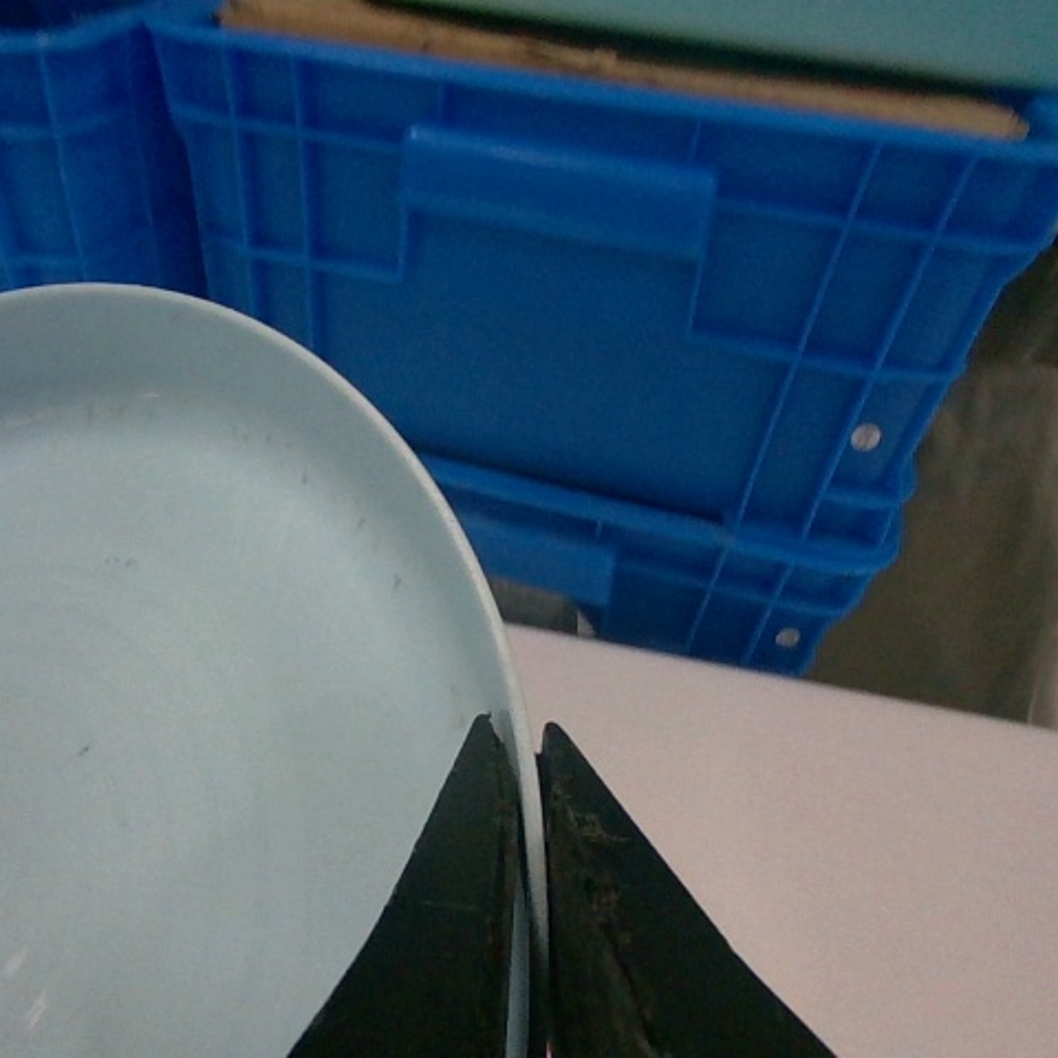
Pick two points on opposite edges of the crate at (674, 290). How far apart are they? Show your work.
True size ≈ 28.8 cm
Edges: (202, 239), (980, 323)
Size in pixels = √((980 − 202)² + (323 − 239)²) = 783 px
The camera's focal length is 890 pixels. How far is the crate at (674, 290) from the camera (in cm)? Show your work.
Distance = focal length × true size / size in pixels = 890 × 28.8 / 783 = 32.7 cm
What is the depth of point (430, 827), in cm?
7.9
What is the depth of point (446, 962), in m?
0.065
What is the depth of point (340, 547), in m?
0.123
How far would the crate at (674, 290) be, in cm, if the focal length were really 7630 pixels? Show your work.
Distance = focal length × true size / size in pixels = 7630 × 28.8 / 783 = 280.6 cm
